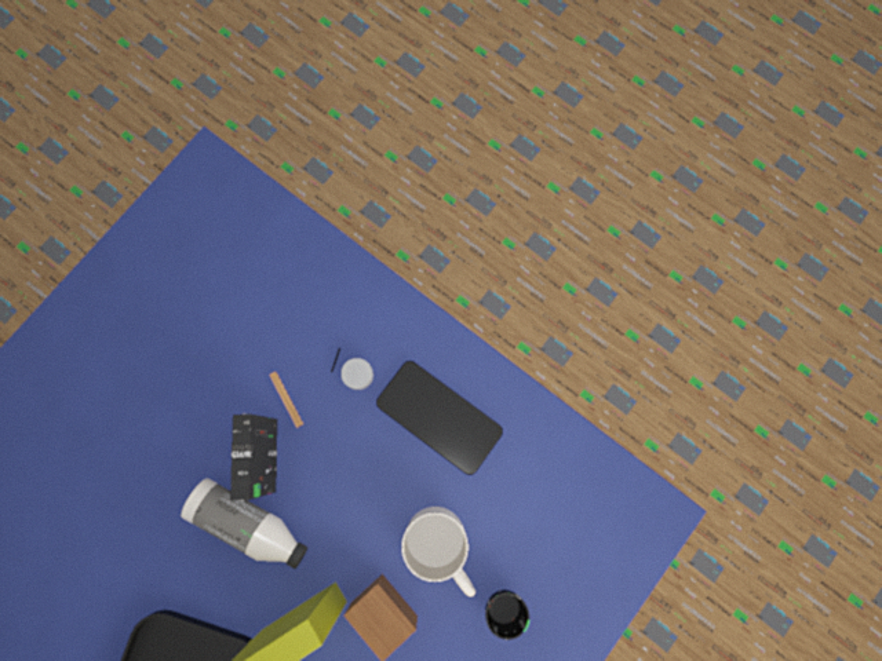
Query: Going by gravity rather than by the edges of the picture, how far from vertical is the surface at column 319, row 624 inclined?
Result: 1 degree
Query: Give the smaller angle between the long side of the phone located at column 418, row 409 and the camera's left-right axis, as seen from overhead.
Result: 36 degrees
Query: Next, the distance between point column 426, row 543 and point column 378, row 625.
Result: 11.8 centimetres
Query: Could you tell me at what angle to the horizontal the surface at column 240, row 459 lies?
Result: 0 degrees
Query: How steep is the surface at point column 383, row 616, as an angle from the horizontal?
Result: 0 degrees
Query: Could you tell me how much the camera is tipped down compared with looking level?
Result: 80 degrees
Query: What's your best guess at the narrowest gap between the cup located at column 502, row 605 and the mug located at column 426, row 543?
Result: 2.1 centimetres
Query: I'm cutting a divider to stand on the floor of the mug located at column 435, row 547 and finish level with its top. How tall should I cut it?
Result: 8.3 centimetres
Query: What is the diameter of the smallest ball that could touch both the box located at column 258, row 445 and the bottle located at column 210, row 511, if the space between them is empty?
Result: 1.1 centimetres
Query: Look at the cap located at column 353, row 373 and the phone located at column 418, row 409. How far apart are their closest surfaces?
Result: 2.0 centimetres
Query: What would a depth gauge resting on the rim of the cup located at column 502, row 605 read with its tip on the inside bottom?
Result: 4.5 centimetres
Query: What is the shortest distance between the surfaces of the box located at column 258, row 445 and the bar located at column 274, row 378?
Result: 1.8 centimetres
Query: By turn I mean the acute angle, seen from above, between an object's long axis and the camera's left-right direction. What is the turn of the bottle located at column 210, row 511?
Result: 28 degrees
